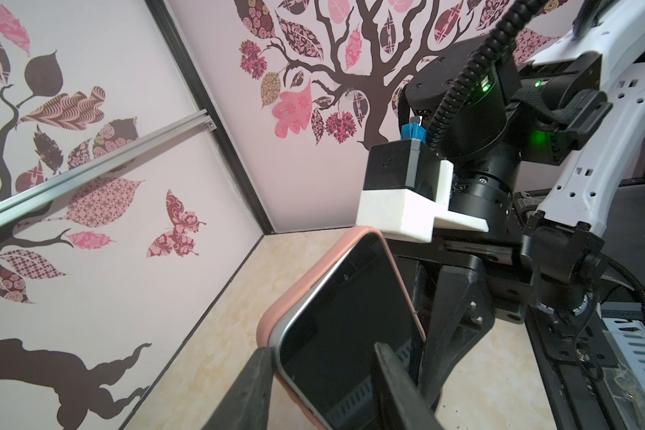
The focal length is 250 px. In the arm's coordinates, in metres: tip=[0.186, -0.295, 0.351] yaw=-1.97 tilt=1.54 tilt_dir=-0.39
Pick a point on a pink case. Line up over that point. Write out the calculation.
Pink case: pixel (370, 232)
Going straight down, the gripper lands at: (338, 398)
Offset right in the picture ~ 0.033 m
Offset up in the picture ~ 0.041 m
Picture right, in the arm's axes = (cos(yaw), sin(yaw)) = (cos(-1.97), sin(-1.97)) = (-0.389, -0.921)
Picture up, in the arm's axes = (-sin(yaw), cos(yaw)) = (0.921, -0.389)
Move = offset right * picture right + offset up * picture up = 0.033 * (-0.389, -0.921) + 0.041 * (0.921, -0.389) = (0.025, -0.046) m
Target = tip + move = (0.186, -0.295) + (0.025, -0.046) = (0.211, -0.341) m
Length of the move = sqrt(0.025**2 + (-0.046)**2) = 0.052 m
Lined up before moving (within 0.02 m)? 0.052 >= 0.02, so no
